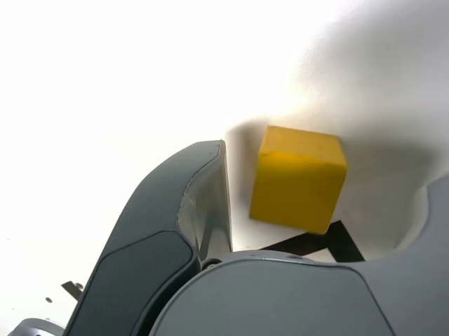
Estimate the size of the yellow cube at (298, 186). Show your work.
Actual size ≈ 5.3 cm
Edge pixels: (292, 227), (307, 131)
Apparent size = √((307 − 292)² + (227 − 131)²) = 97 px
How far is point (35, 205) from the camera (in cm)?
24.3
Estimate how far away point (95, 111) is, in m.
0.184
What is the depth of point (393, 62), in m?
0.132
